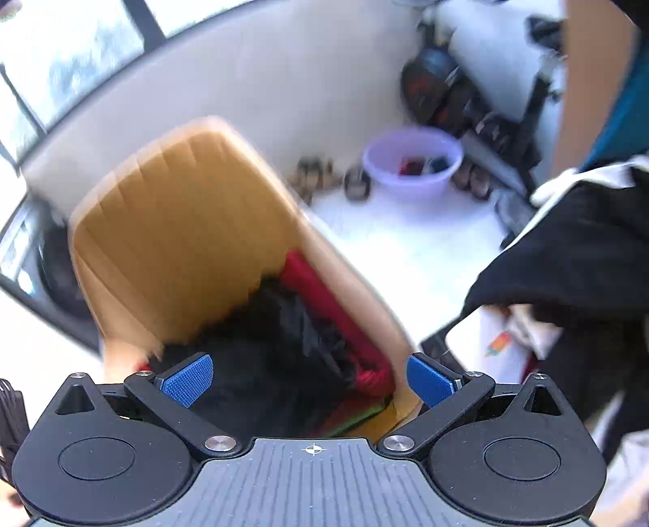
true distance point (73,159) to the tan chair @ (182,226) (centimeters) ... 126.8
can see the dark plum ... false
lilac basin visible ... true
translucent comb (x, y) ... not in frame
